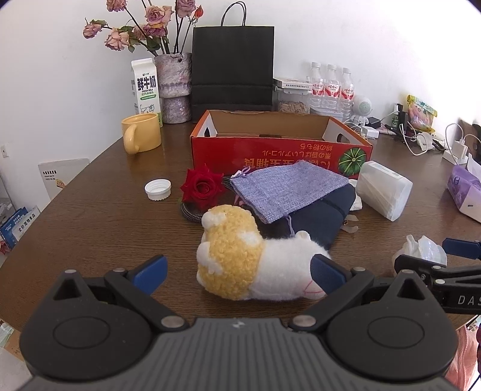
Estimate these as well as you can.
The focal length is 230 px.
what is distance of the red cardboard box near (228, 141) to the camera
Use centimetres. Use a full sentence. The distance from the camera to the red cardboard box near (228, 141) is 35.1 cm.
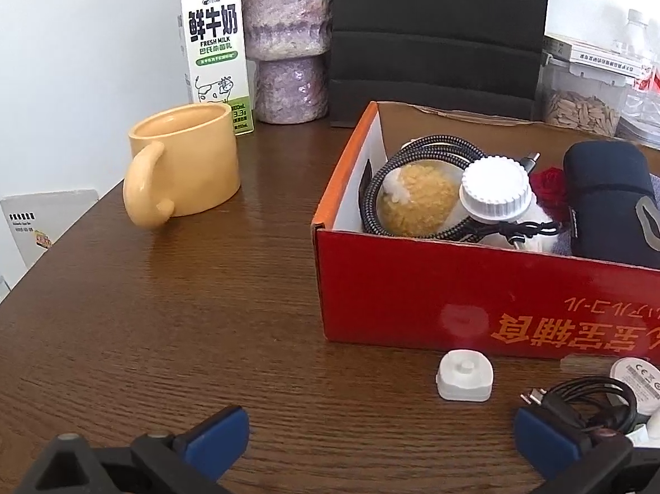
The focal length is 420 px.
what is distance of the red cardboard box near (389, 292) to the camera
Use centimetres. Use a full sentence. The distance from the camera to the red cardboard box near (389, 292) is 19.2 cm.
